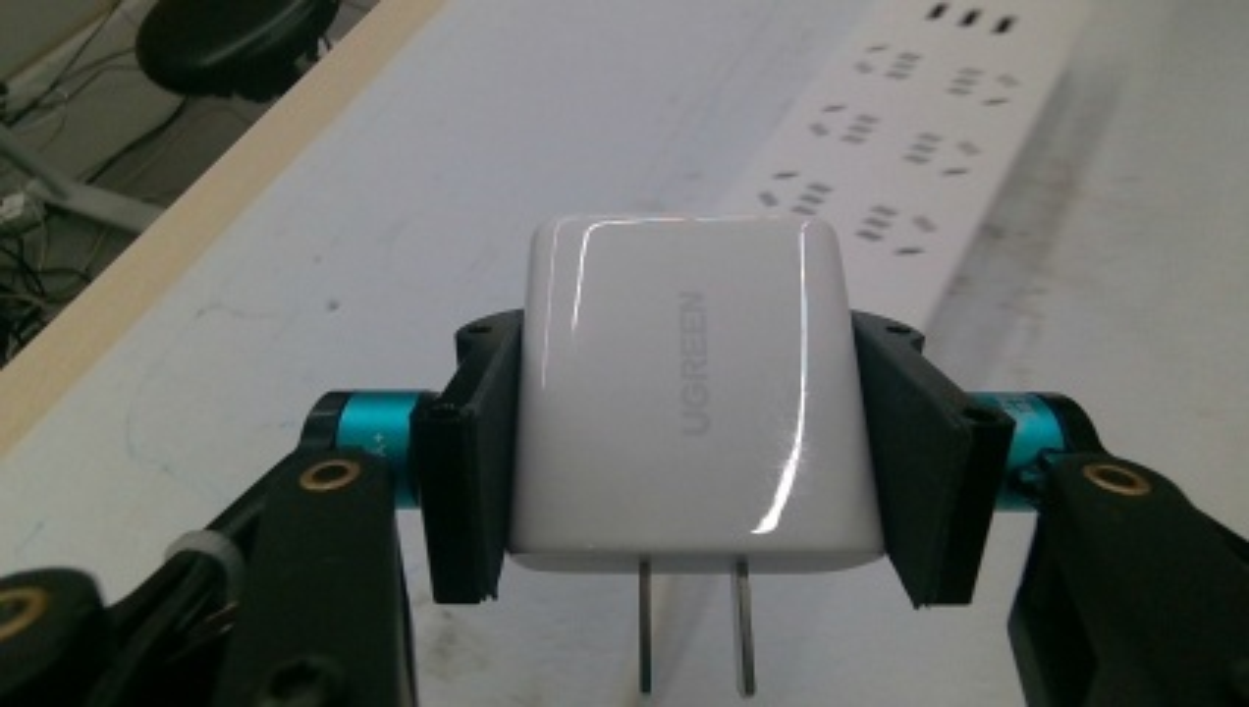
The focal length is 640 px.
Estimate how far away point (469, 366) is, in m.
0.089
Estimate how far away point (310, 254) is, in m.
0.311
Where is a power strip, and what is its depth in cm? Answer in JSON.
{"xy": [888, 154], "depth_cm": 24.5}
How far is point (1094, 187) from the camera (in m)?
0.257
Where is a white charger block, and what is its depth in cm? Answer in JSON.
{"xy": [696, 463], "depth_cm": 9.0}
